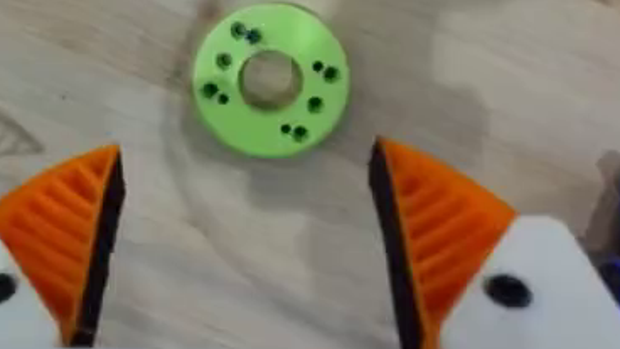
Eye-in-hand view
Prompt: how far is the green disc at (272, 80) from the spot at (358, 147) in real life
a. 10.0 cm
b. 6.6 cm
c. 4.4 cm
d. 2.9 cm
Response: b

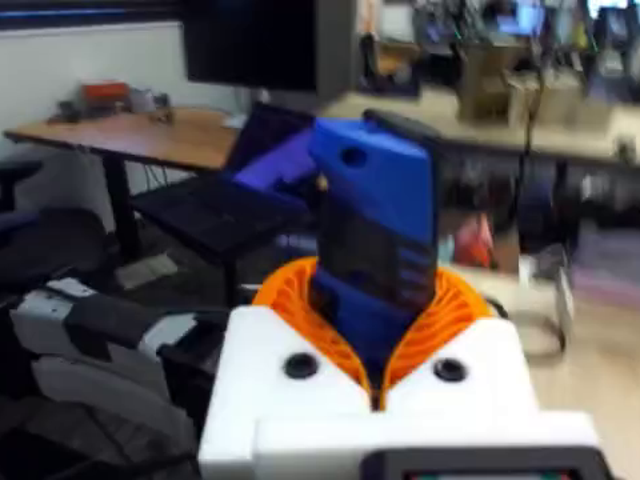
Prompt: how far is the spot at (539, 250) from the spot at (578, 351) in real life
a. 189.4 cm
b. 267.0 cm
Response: a

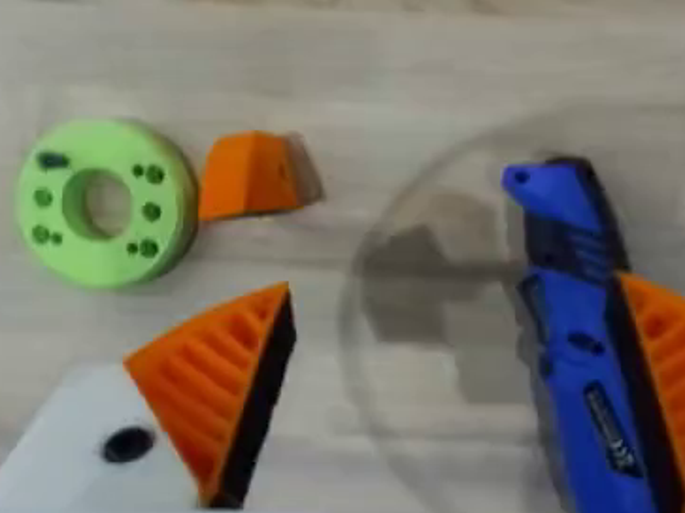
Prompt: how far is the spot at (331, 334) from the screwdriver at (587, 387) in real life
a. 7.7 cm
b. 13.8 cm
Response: b

